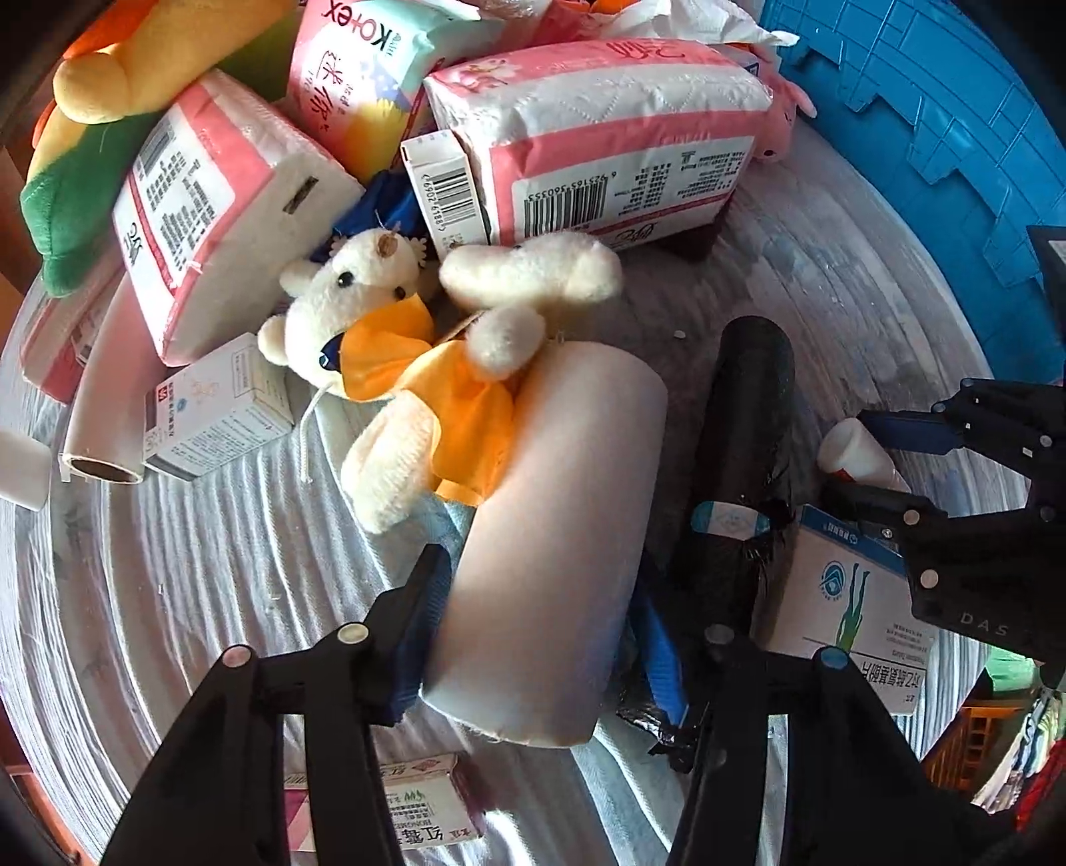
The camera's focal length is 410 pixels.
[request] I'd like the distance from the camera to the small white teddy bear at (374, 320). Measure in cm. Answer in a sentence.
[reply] Along the camera's viewing axis, the small white teddy bear at (374, 320) is 10.4 cm out.
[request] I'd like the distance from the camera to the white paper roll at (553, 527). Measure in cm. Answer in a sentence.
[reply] Along the camera's viewing axis, the white paper roll at (553, 527) is 8.9 cm out.
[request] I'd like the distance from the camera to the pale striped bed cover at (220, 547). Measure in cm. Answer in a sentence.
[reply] Along the camera's viewing axis, the pale striped bed cover at (220, 547) is 12.0 cm out.
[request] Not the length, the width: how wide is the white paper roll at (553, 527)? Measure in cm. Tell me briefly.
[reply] The white paper roll at (553, 527) measures 4.1 cm across.
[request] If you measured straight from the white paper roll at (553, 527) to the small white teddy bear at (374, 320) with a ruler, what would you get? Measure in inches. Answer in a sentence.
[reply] As the crow flies, the white paper roll at (553, 527) to the small white teddy bear at (374, 320) is 2.9 in.
